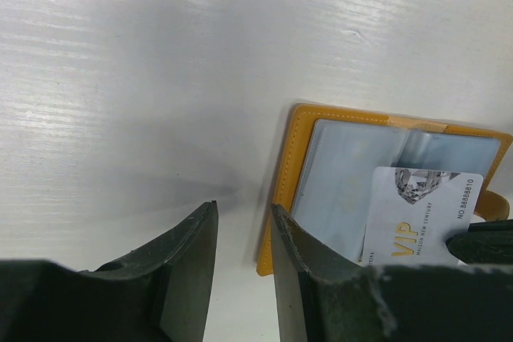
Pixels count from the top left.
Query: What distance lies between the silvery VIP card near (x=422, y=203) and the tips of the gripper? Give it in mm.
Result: Distance is 105 mm.
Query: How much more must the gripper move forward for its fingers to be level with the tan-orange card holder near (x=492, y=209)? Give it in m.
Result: 0.034 m along the approach axis.
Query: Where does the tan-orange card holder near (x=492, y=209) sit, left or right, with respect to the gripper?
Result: I'm going with right.
